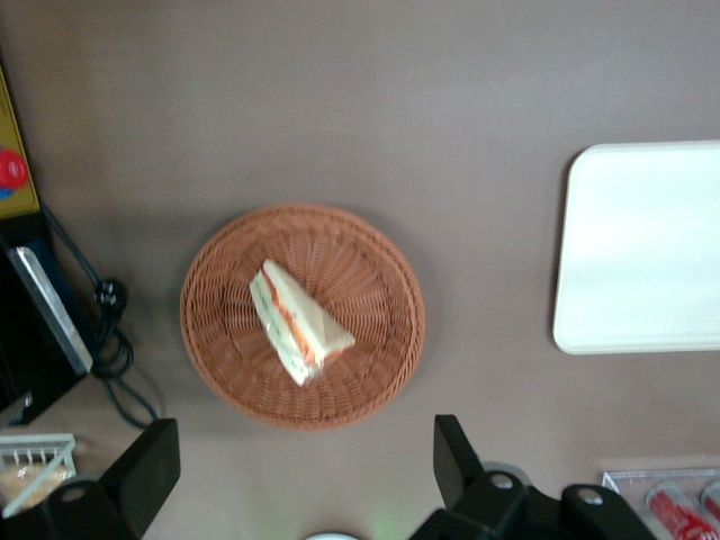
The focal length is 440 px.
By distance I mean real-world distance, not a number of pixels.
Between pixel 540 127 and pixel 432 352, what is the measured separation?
1.021 feet

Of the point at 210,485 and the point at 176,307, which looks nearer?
the point at 176,307

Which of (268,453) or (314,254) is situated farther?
(268,453)

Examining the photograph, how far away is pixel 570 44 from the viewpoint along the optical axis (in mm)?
478

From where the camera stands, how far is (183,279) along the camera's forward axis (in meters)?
0.561

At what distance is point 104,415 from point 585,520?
699mm

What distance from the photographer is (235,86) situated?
1.617 ft

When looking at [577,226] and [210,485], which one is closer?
[577,226]

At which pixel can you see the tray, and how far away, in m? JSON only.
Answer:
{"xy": [641, 248], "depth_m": 0.543}

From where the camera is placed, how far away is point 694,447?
24.89 inches

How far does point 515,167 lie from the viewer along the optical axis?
519mm

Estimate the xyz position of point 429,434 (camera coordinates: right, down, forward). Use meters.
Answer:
(0.096, 0.231, 0.633)

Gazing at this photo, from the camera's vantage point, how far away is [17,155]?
461 mm

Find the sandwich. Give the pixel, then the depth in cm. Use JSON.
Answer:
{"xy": [294, 322], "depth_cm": 47.3}

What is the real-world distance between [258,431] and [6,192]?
42.3 centimetres

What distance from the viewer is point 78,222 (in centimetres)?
53.9

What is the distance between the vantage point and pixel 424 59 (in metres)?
0.484

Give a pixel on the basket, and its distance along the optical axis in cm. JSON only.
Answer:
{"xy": [226, 360], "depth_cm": 56.5}

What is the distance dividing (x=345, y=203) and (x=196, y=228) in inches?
7.45

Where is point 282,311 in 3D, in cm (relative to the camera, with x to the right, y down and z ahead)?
(-8.9, 3.9, 48.4)
